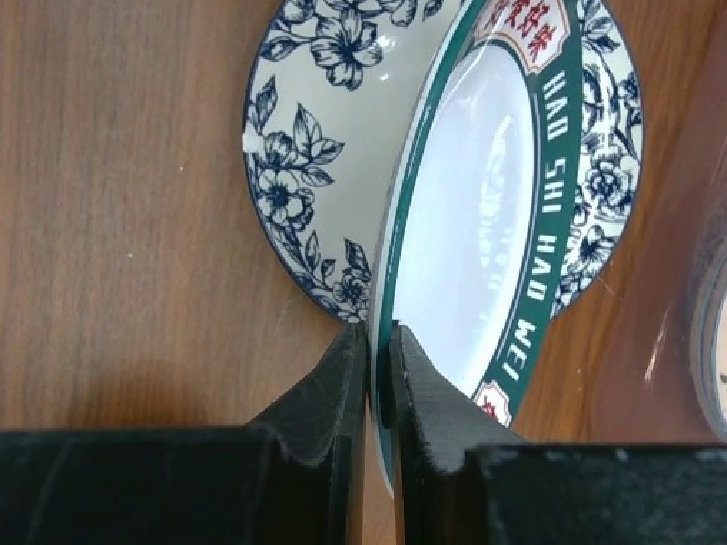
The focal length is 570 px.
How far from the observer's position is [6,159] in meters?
0.257

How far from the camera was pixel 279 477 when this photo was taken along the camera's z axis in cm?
4.1

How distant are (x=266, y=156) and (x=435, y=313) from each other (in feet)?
0.384

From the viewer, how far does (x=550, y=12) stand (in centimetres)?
20.4

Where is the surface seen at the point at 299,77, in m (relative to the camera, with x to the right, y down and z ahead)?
(-0.030, -0.093, 0.268)

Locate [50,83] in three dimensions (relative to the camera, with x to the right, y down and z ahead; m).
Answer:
(-0.141, -0.085, 0.256)

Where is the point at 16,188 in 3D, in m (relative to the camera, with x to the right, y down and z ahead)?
(-0.158, -0.039, 0.260)

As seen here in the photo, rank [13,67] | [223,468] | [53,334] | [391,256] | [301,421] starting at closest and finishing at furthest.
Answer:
[223,468]
[301,421]
[391,256]
[13,67]
[53,334]

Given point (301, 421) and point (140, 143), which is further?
point (140, 143)

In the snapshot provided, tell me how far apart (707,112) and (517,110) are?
181 mm

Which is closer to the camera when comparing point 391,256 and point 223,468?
point 223,468

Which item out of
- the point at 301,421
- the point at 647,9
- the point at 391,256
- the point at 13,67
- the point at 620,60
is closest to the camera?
the point at 301,421

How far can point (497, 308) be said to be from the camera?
0.857 feet

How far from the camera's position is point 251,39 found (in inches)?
10.75

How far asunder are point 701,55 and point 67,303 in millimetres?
384

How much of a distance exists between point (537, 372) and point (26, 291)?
27.8cm

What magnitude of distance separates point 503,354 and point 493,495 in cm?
24.4

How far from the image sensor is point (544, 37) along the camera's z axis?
214 mm

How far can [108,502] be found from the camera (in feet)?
0.106

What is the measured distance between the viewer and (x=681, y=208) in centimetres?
33.7

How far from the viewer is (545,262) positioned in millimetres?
283

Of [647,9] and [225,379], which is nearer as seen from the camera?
[225,379]

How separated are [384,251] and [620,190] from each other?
22.7cm
